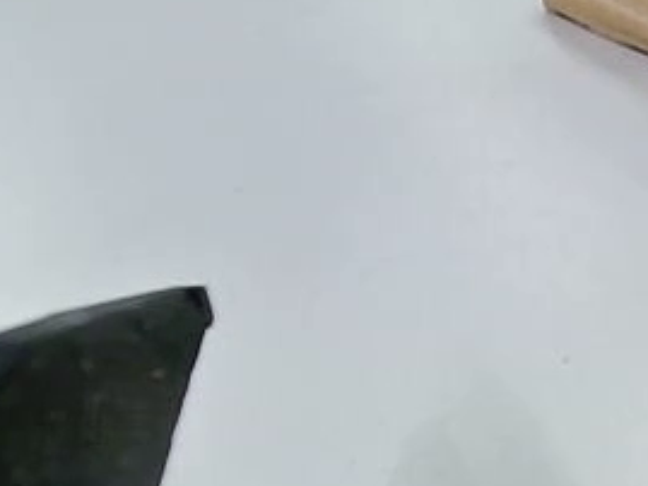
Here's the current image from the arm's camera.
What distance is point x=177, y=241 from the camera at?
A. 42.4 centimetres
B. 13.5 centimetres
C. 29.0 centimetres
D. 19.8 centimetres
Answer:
D. 19.8 centimetres
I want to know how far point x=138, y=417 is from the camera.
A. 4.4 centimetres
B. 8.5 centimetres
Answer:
B. 8.5 centimetres
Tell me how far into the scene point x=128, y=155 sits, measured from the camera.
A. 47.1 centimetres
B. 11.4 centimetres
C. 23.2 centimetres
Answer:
C. 23.2 centimetres
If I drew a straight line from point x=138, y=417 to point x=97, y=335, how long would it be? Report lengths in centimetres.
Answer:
1.1 centimetres
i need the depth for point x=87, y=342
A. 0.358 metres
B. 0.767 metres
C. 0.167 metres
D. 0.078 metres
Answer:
D. 0.078 metres
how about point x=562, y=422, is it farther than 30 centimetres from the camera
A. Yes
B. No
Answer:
B. No
